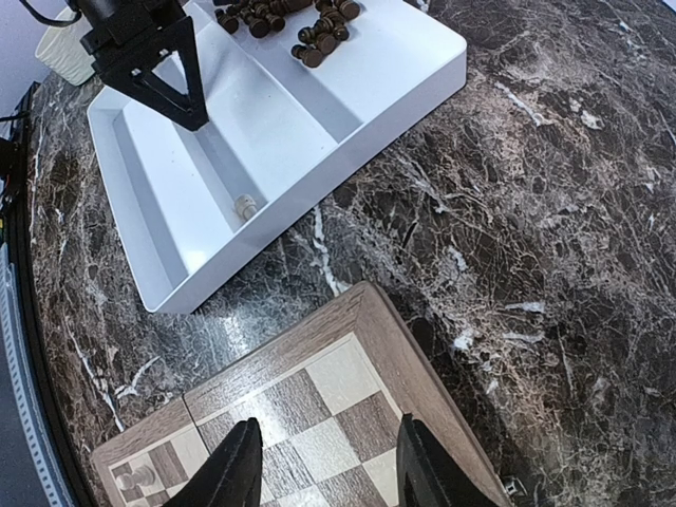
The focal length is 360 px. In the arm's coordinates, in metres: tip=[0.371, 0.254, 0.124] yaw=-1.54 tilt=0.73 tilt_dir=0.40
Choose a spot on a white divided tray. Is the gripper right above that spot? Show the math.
White divided tray: pixel (292, 129)
Going straight down, the gripper lands at: (382, 392)
Offset right in the image ≈ -0.062 m
Offset up in the image ≈ 0.172 m
Image right, in the arm's axes = (cos(yaw), sin(yaw)) = (cos(-1.54), sin(-1.54)) = (0.031, -1.000)
Image up, in the arm's axes = (-sin(yaw), cos(yaw)) = (1.000, 0.031)
Move = offset right × image right + offset up × image up = -0.062 × (0.031, -1.000) + 0.172 × (1.000, 0.031) = (0.170, 0.067) m
Goal = tip + move = (0.371, 0.254) + (0.170, 0.067) = (0.541, 0.321) m
Distance to move = √(0.170² + 0.067²) = 0.183 m
Lined up (within 0.02 m)? 0.183 ≥ 0.02, so no
